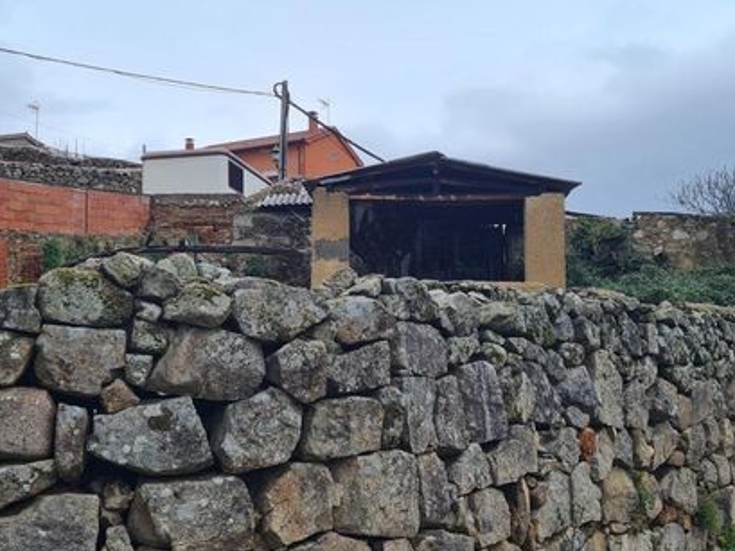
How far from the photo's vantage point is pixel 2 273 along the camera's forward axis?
494 inches

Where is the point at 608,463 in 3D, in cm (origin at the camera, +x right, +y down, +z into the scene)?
(173, 137, 751)

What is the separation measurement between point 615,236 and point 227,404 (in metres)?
18.2

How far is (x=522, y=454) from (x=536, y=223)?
9.67 meters

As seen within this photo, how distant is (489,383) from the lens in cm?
626

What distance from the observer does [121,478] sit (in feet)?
14.7

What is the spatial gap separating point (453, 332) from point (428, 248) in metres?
11.1

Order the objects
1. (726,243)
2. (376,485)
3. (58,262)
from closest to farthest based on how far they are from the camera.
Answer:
(376,485) < (58,262) < (726,243)

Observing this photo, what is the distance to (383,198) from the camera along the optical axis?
15.2 meters

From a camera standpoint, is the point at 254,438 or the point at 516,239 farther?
the point at 516,239

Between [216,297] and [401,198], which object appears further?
[401,198]

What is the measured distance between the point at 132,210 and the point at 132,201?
0.16m

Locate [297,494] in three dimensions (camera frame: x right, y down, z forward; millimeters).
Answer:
(-338, 1053, 4848)

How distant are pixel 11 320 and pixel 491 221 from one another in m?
13.1

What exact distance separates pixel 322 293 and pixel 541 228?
34.9ft

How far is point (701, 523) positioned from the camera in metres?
8.91

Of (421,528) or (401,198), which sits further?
(401,198)

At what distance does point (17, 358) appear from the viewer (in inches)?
168

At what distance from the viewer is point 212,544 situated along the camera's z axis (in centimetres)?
451

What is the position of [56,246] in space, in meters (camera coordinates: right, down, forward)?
(-4.47, -0.42, 14.35)

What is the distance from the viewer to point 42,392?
4.31 m

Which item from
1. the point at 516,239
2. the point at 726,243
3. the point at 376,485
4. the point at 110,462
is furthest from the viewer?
the point at 726,243

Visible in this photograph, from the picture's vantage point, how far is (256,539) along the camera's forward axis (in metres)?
4.73
